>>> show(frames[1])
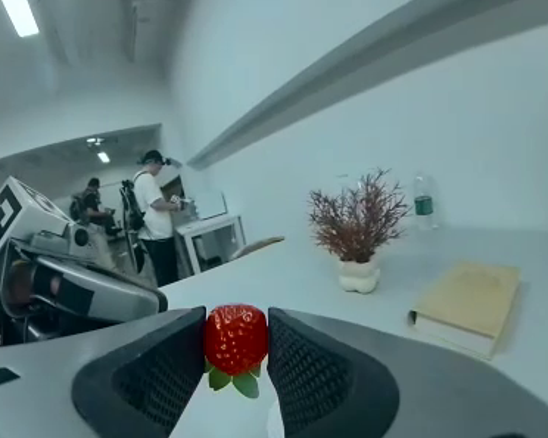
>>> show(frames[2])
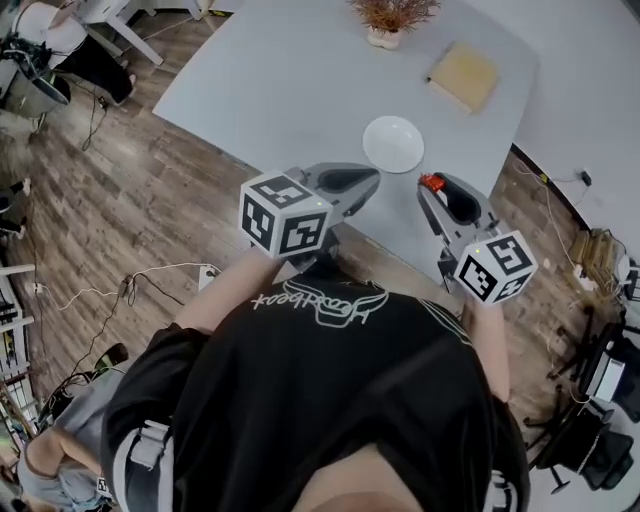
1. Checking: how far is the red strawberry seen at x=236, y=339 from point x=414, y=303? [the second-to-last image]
0.47 m
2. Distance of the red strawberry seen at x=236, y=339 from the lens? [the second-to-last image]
0.10 m
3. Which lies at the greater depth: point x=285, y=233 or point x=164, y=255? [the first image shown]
point x=164, y=255
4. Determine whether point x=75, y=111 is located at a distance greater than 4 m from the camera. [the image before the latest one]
nope
